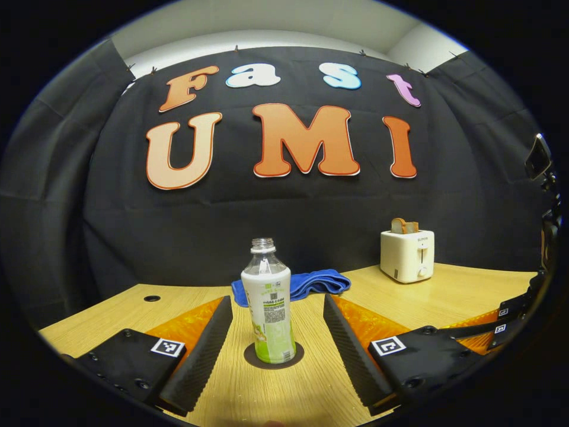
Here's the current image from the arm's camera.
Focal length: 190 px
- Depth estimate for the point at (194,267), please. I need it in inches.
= 21.6
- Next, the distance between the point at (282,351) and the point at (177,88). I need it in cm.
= 100.9
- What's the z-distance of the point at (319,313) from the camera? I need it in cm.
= 33.9
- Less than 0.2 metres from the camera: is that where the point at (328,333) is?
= Nope.
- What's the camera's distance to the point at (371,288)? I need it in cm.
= 44.1
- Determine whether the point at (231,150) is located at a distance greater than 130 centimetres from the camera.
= Nope.
